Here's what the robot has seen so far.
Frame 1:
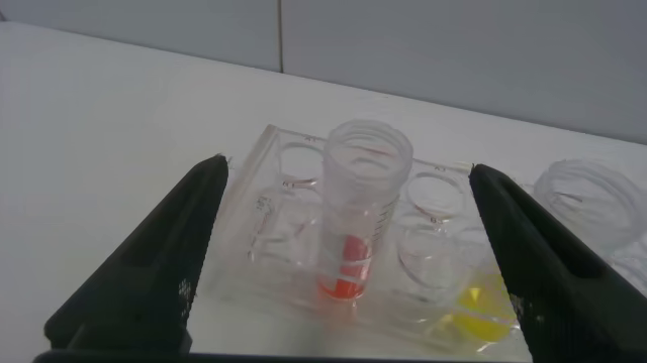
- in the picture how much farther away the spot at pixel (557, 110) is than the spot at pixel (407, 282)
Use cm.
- It's 12.1 cm farther away.
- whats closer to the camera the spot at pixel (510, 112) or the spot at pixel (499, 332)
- The spot at pixel (499, 332), I think.
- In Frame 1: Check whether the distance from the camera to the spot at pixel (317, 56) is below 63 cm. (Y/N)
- Y
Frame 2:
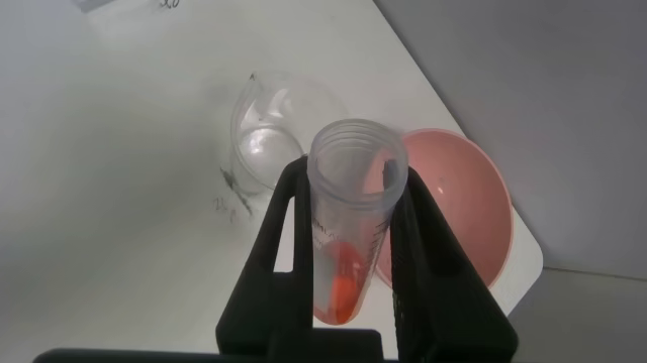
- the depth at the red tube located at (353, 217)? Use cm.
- Its depth is about 10.5 cm.
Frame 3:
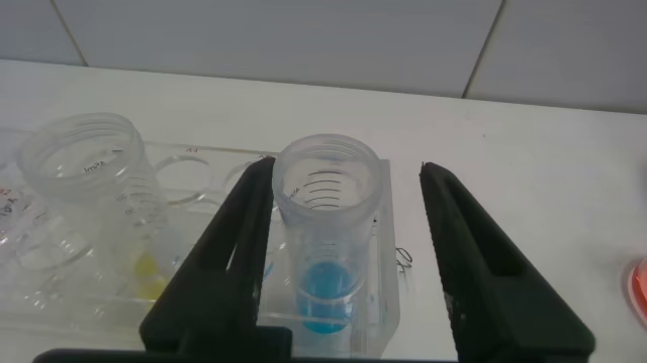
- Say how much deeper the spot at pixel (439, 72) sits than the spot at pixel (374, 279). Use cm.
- 11.9 cm.
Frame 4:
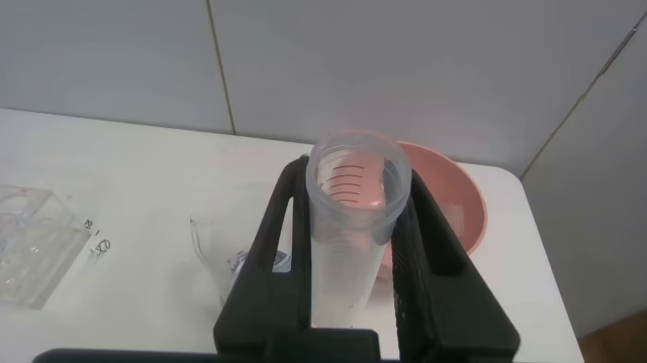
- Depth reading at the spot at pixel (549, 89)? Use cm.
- The camera is 35.0 cm from the spot at pixel (549, 89).
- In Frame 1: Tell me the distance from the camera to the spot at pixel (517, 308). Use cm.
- Somewhere near 9.1 cm.
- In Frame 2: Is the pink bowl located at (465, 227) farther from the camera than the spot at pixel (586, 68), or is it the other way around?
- The pink bowl located at (465, 227) is further.
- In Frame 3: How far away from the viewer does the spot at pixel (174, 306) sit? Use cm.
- Close to 7.4 cm.
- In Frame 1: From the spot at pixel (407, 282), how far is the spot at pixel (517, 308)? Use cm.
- Looks like 11.1 cm.
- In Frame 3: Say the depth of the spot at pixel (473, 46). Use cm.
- About 29.8 cm from the camera.
